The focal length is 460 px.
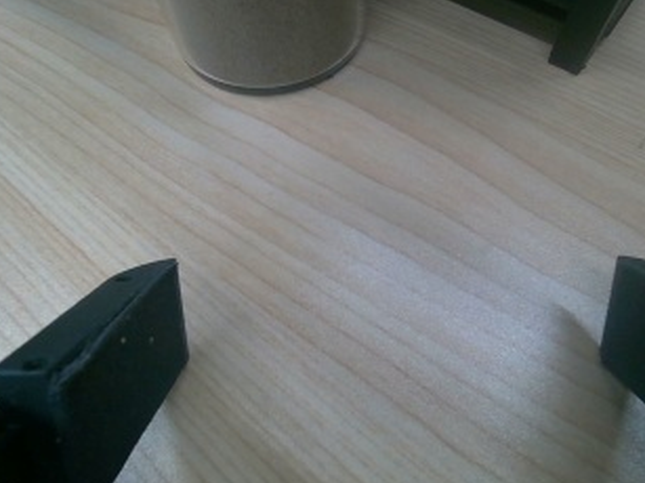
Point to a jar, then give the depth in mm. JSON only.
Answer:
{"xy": [263, 32], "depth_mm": 122}

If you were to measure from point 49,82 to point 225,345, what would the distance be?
108mm

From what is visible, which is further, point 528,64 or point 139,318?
point 528,64

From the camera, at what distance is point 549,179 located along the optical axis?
0.123 metres

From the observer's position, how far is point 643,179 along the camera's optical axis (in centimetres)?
12.2

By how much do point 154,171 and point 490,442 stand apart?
0.362ft

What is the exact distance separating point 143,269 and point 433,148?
86 millimetres

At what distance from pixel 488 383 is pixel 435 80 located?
93mm

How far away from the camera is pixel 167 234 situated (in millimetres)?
122

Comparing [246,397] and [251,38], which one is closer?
[246,397]

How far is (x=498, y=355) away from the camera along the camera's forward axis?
102 mm

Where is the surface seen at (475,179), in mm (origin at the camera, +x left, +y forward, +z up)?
(-43, 125, 17)

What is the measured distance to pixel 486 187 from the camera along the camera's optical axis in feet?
0.404

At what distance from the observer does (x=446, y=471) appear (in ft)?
0.302

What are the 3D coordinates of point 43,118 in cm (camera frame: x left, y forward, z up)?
(8.5, 14.3, 3.7)

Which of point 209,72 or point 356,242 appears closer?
point 356,242

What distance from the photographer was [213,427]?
3.90 inches

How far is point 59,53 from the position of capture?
0.157m
